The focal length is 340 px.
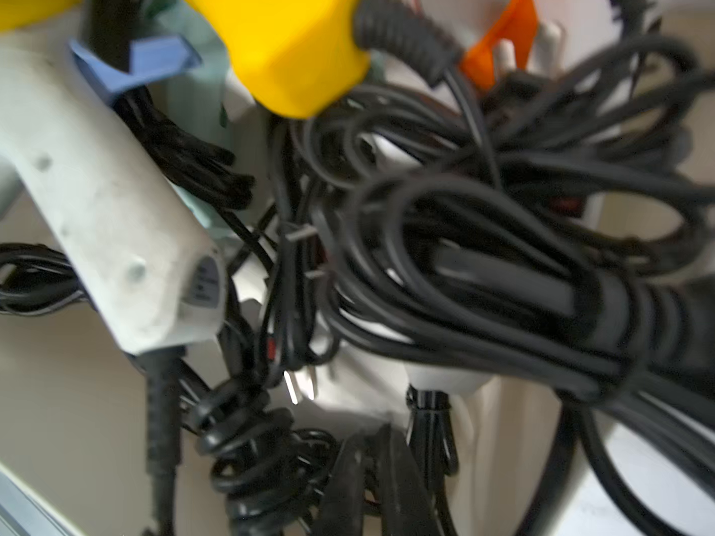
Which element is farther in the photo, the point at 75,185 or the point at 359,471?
the point at 75,185

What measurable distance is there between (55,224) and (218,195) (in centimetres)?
5.5

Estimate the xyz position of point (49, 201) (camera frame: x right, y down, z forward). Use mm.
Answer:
(-93, -19, 107)

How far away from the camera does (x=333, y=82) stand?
8.4 cm

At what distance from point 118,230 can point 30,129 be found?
0.145 feet

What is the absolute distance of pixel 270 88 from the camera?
78 millimetres

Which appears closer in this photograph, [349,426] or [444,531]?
[444,531]

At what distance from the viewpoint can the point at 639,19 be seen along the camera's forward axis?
0.241ft

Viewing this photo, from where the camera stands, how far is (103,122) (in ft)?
0.37

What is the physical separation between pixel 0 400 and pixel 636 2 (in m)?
0.25

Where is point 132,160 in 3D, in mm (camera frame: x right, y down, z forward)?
(-71, -32, 110)

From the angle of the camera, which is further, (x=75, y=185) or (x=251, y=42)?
(x=75, y=185)

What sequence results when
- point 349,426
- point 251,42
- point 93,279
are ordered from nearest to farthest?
1. point 251,42
2. point 93,279
3. point 349,426

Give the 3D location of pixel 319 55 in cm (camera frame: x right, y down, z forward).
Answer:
(-0.8, -4.5, 7.7)

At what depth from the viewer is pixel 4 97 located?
11.1 cm

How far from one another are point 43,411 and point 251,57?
0.567 ft

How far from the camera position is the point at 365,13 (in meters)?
0.07

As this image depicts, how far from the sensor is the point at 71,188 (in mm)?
106

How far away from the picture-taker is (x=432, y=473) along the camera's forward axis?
12.2 cm

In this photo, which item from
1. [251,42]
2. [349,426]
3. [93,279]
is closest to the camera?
[251,42]

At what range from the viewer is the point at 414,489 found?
72 millimetres

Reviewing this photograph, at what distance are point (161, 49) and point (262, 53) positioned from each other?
0.08 metres
